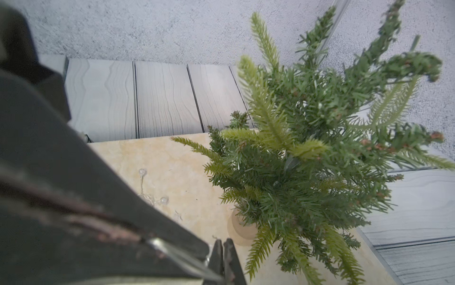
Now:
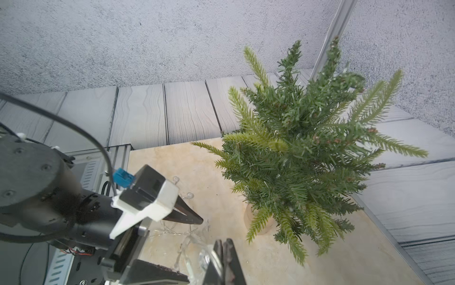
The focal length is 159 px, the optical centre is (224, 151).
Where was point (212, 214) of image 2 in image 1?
[191, 222]
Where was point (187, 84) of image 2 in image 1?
[164, 67]
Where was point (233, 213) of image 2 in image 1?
[215, 221]
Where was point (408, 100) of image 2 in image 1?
hidden
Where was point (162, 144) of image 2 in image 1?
[130, 137]
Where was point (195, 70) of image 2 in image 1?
[176, 51]
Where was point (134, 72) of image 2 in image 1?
[92, 40]
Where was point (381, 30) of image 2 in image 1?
[371, 35]
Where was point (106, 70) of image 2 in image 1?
[49, 31]
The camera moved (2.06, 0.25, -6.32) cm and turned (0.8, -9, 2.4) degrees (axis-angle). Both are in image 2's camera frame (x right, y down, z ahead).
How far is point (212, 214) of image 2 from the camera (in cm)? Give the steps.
Same point in image 1: (191, 222)
Lens distortion: small, but non-square pixels can throw off triangulation
Estimated depth ~ 44.9 cm
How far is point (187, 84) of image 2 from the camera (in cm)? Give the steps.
Same point in image 1: (164, 67)
Lens distortion: small, but non-square pixels can throw off triangulation
Estimated depth ~ 50.1 cm
